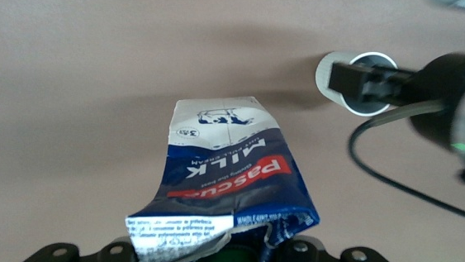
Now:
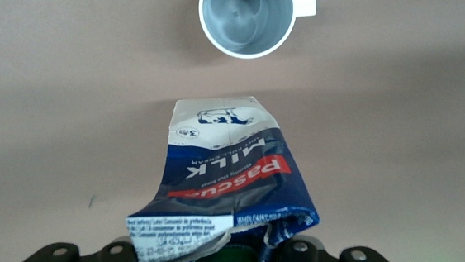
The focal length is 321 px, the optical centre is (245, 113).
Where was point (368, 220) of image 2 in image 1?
[410, 231]
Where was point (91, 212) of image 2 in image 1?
hidden
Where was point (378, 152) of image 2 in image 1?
[423, 180]
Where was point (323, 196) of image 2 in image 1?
[379, 211]
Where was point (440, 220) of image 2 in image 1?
[462, 235]
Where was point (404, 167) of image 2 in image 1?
[440, 192]
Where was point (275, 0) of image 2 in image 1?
hidden
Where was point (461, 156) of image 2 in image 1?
out of view
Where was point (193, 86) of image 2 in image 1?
[300, 124]
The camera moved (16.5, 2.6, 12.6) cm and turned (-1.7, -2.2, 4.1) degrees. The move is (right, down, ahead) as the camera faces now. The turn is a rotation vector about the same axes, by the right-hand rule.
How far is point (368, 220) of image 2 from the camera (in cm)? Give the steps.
In image 1: (410, 231)
Lens distortion: small
Corrected for the turn = (410, 231) rotated by (1.7, 2.2, -4.1) degrees = (432, 210)
Shift in x = 432 - 368 = 64 px
Pixels from centre = 432 - 245 = 187 px
Depth = (focal length · move right - pixels from centre · move ahead) / shift = (321 · 16.5 - 187 · 12.6) / 64 = (5296.5 - 2356.2) / 64 = 2940.3 / 64 = 45.9 cm
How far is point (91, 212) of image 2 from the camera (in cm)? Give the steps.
In image 1: hidden, so can't triangulate
Depth by eye ≈ 39.8 cm
